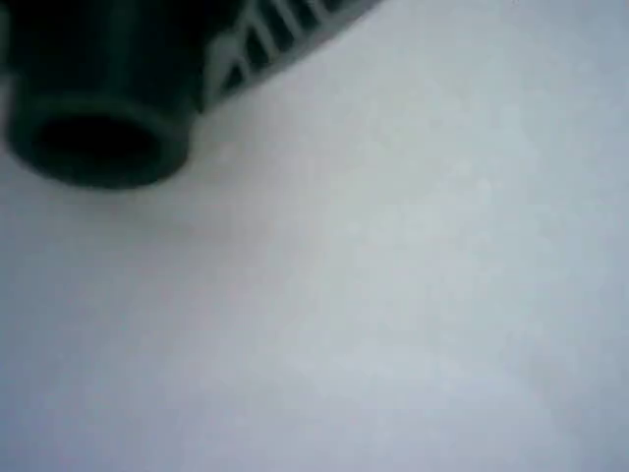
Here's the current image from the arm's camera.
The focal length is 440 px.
[request] How much distance separates the camera from pixel (x=279, y=42)? Use cm.
[reply] 7.0 cm
[request] Distance of pixel (x=79, y=74) from the lens? Use cm.
[reply] 6.2 cm
[request] Based on this photo, what's the distance between pixel (x=186, y=175) and pixel (x=95, y=88)? Use cm.
[reply] 5.1 cm
[request] How far into the scene is pixel (x=230, y=110), counting from the camera? Use cm.
[reply] 10.8 cm
[request] Which of these is closer to the viewer: pixel (x=95, y=88) or pixel (x=186, y=175)?
[reply] pixel (x=95, y=88)
[request] What's the as-the-crow-flies distance from pixel (x=230, y=110) to pixel (x=279, y=42)? Use cm.
[reply] 4.1 cm
[request] From where this photo was taken, how far away is pixel (x=93, y=42)? Use cm.
[reply] 6.2 cm
